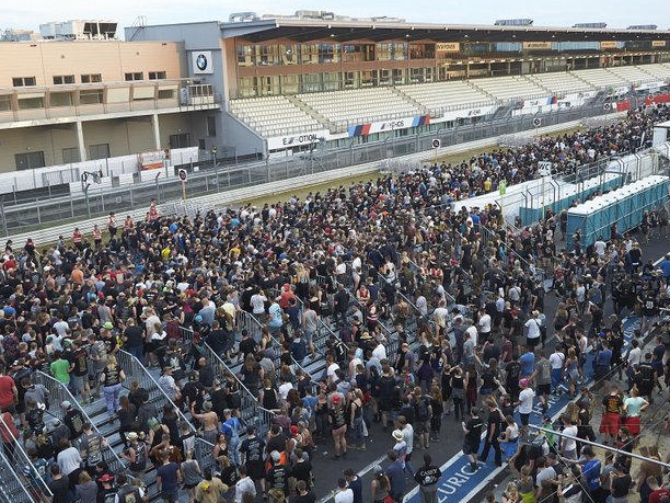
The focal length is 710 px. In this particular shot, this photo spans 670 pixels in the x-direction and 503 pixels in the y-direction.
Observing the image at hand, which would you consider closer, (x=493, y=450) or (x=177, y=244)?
(x=493, y=450)

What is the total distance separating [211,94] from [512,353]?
34.7 meters

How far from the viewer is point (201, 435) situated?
11.8 meters

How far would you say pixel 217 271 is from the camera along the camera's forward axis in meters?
19.0

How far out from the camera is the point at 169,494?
10831mm

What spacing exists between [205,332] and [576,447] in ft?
24.5

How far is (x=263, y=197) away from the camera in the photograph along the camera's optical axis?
3435 centimetres

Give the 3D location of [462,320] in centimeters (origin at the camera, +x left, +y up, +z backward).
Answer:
(-275, -148, -1512)

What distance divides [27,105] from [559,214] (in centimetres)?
2789

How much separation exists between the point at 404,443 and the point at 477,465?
7.15 feet

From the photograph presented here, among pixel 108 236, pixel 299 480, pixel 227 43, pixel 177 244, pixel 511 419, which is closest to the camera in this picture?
pixel 299 480

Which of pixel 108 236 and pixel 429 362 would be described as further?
pixel 108 236

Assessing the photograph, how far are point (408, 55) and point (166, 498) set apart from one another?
54.5 metres

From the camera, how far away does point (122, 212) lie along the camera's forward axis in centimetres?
2938

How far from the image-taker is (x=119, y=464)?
11274 mm

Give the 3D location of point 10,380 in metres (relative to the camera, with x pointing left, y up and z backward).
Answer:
(5.35, -2.12, -12.02)

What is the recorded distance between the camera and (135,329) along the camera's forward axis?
14164mm

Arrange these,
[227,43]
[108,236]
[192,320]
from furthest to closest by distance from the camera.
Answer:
[227,43]
[108,236]
[192,320]

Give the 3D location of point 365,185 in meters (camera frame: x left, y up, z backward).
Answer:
(-1.38, 3.00, -31.97)

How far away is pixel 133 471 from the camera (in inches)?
429

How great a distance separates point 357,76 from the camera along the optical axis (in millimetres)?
55604

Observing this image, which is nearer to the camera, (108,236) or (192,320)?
(192,320)

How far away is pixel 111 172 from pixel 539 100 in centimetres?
4006
